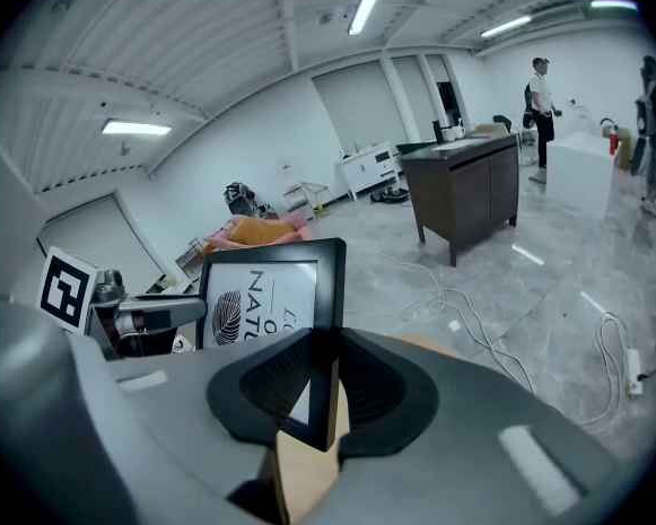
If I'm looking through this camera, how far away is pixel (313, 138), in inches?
Somewhere near 109.9 in.
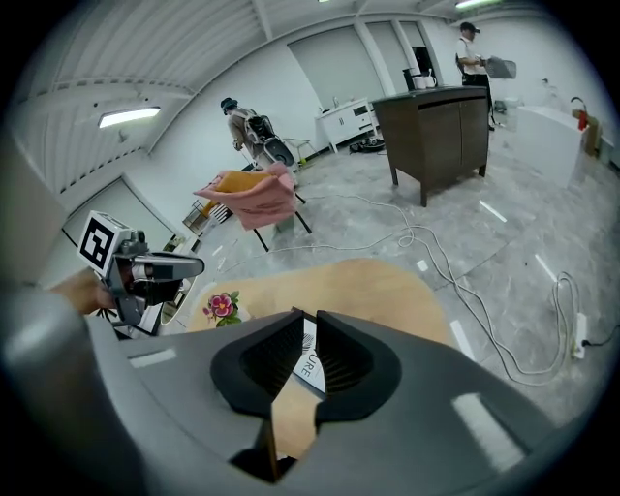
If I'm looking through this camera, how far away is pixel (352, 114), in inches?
Somewhere near 86.0 in.
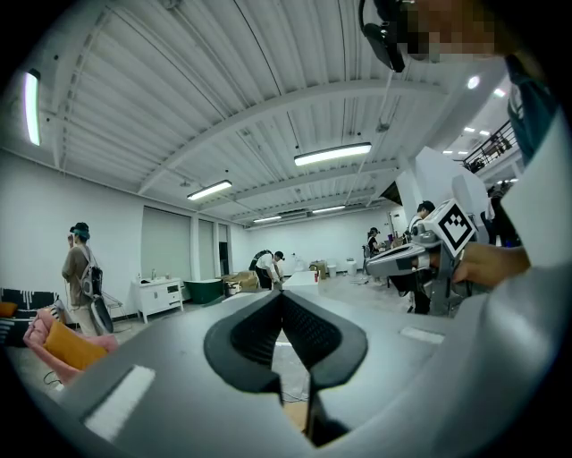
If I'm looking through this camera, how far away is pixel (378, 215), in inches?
Somewhere near 188.4 in.
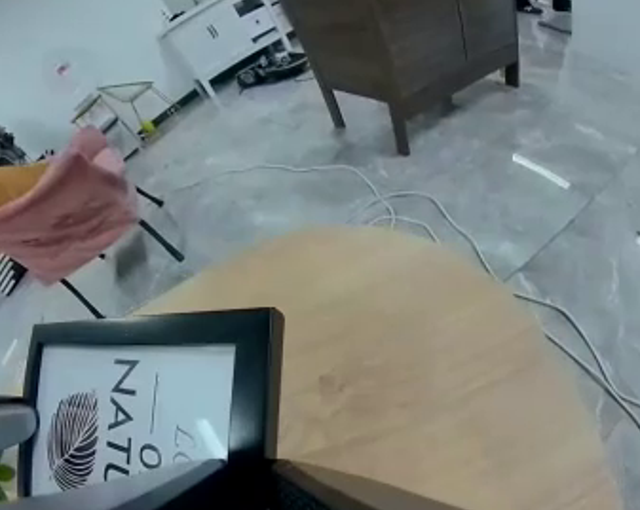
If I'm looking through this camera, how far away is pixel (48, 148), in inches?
Somewhere near 88.2 in.
